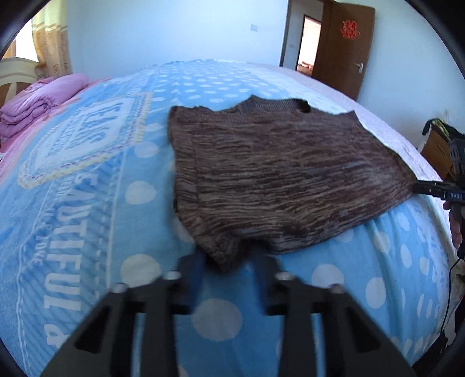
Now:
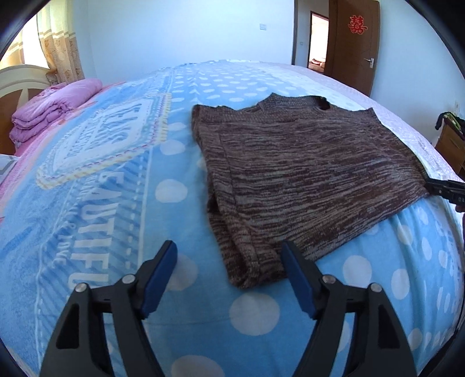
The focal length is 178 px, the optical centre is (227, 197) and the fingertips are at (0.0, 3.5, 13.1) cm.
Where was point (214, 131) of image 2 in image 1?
[187, 131]
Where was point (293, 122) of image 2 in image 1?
[269, 123]
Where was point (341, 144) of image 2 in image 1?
[318, 146]
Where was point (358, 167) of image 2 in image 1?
[334, 170]
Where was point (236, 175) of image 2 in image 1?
[202, 174]
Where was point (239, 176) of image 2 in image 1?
[205, 175]
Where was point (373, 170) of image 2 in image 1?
[350, 173]
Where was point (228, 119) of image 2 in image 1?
[203, 119]
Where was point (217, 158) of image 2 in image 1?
[185, 159]
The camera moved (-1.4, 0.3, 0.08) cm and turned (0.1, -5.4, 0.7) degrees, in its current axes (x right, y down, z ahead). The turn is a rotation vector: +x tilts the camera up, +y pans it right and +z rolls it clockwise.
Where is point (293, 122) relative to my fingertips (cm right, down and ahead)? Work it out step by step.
Same point in image 1: (269, 123)
Lens distortion: too large to triangulate
Estimated depth ≈ 23.3 cm
Right of the camera ≈ 9.7 cm
Down from the camera ≈ -11.1 cm
From the fingertips = (right, down, depth) - fingertips = (9.7, -11.1, 23.3) - (0.0, 3.5, 13.1) = (9.7, -14.6, 10.2) cm
Between the fingers? no
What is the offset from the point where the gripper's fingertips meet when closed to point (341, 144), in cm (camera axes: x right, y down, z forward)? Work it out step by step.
Same point in image 1: (318, 146)
Lens distortion: too large to triangulate
Estimated depth ≈ 19.4 cm
Right of the camera ≈ 15.3 cm
Down from the camera ≈ -7.2 cm
From the fingertips = (right, down, depth) - fingertips = (15.3, -7.2, 19.4) - (0.0, 3.5, 13.1) = (15.3, -10.7, 6.3) cm
Between the fingers? no
